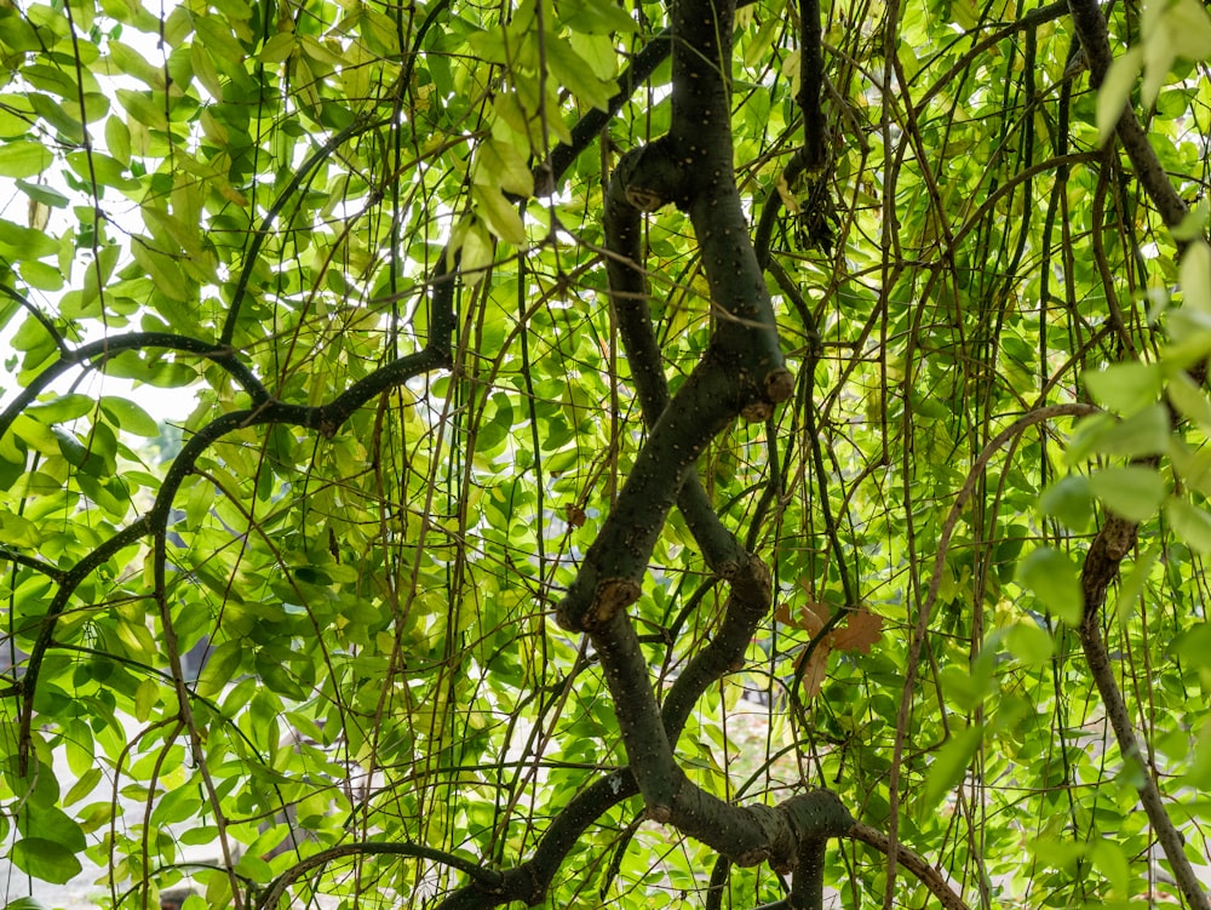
Prompt: Which is more close to camera, the green leaf at (1117,91) or the curved branch at (650,358)?
Response: The green leaf is closer.

Prompt: Pixel (690,10) vs pixel (288,559), which is nearer the lens?
Response: Pixel (690,10), it seems.

Prompt: Q: distance between the curved branch at (650,358) and pixel (690,10)? Report lengths in meters.
Response: 0.29 m or so.

Prompt: Say whether pixel (234,136) is located less than 1.3 m from the camera that shot this. Reply YES or NO.
Response: NO

Prompt: i need the depth for pixel (218,719)
Report lengths in meters.
Response: It's about 1.67 m away.

Prompt: Estimate the distance that separates pixel (288,559) and the green leaf at (1117,91). Report lengths in meters.
Response: The distance is about 1.20 m.

